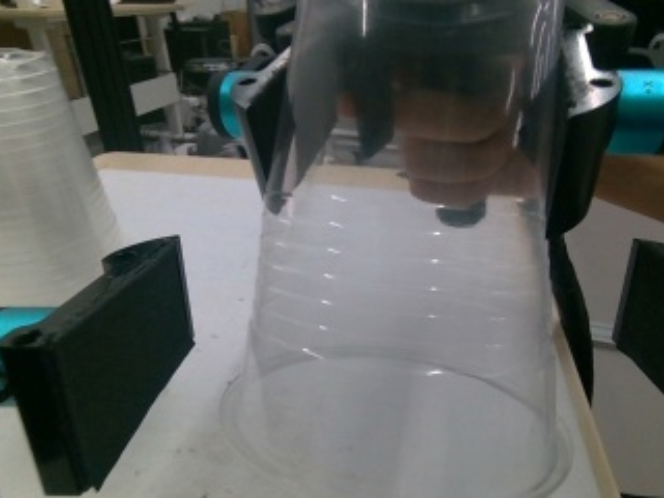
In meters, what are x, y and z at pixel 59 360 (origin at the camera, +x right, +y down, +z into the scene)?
(-0.035, 0.014, 0.061)

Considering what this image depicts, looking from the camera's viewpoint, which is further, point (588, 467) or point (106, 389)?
point (588, 467)

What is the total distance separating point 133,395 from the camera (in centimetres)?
7.8

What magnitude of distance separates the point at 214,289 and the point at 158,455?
146 mm

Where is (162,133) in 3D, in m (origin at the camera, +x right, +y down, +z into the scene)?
(-1.033, -0.708, 2.834)

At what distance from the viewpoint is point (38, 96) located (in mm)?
187

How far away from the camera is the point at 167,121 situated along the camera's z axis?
2.96 meters

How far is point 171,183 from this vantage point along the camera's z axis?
0.55 m

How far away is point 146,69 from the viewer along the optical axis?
2.95m

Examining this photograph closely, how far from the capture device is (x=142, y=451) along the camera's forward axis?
23.5cm

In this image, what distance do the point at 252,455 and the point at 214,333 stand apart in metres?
0.10

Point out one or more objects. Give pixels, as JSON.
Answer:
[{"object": "cup", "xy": [409, 312]}]

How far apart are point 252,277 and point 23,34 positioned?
7.565 ft

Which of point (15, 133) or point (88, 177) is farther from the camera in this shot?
point (88, 177)

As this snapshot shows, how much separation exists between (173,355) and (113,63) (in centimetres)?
144.7

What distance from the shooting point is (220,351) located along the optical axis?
0.977 feet

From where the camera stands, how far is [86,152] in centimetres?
21.3

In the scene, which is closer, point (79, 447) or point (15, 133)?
point (79, 447)
